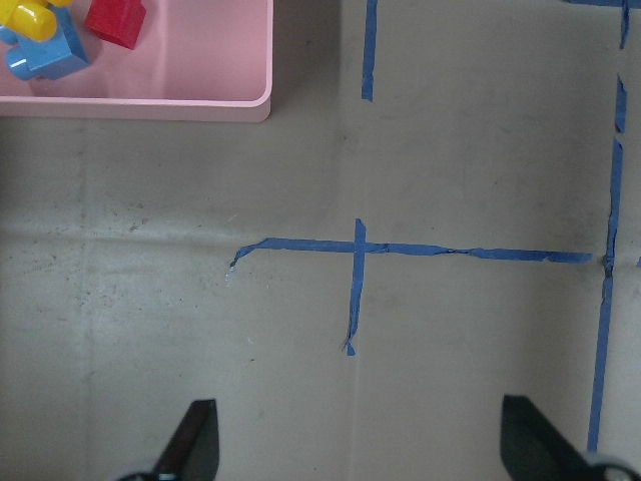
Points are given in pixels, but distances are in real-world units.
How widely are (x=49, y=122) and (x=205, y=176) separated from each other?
14.6 cm

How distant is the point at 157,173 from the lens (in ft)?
1.380

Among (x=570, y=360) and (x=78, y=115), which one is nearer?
(x=78, y=115)

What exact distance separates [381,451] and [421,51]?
0.374m

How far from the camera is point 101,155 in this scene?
1.372 feet

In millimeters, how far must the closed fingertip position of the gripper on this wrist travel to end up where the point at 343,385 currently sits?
288

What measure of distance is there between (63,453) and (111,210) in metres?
0.232

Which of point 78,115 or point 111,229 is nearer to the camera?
point 78,115

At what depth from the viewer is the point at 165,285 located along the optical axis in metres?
0.427

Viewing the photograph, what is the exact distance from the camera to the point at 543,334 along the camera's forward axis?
0.441 meters

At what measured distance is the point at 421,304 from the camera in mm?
436

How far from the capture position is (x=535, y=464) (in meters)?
0.122

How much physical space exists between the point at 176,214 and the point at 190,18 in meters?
0.174

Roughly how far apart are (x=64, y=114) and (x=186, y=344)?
22.4 cm

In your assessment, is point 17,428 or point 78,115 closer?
point 78,115

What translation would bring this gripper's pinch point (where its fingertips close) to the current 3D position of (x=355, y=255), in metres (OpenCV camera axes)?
(0.018, -0.044, 0.271)

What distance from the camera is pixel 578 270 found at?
0.439m

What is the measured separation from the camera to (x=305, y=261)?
43.0cm

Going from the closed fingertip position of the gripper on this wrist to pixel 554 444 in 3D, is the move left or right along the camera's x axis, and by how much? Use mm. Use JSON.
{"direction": "right", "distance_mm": 45}

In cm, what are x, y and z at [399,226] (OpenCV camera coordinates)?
(7.1, -1.3, 43.1)

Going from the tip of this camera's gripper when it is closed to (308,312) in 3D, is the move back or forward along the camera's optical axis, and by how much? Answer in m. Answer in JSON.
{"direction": "forward", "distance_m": 0.272}

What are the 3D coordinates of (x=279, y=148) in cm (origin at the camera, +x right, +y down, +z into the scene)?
(-3.9, -8.3, 42.3)

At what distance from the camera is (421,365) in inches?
17.28

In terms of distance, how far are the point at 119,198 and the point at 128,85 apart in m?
0.101

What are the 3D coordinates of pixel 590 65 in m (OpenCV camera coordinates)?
(0.247, -0.161, 0.427)
